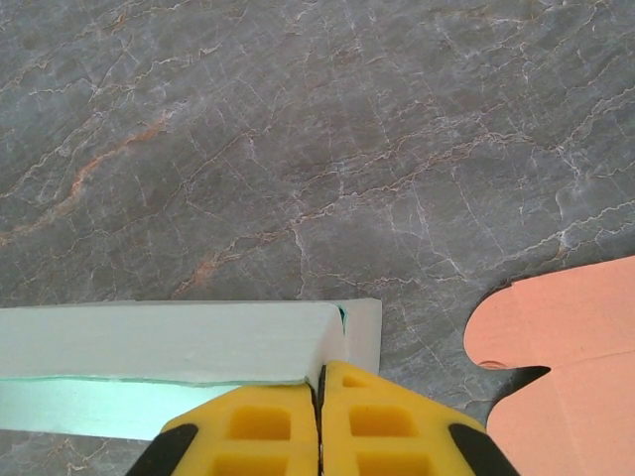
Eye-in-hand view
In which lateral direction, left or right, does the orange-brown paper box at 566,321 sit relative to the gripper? Hmm, right.
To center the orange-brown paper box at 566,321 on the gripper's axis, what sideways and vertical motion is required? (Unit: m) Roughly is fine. It's 0.11 metres to the right and 0.04 metres down.
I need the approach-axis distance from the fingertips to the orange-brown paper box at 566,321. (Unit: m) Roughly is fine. 0.07 metres from the fingertips.
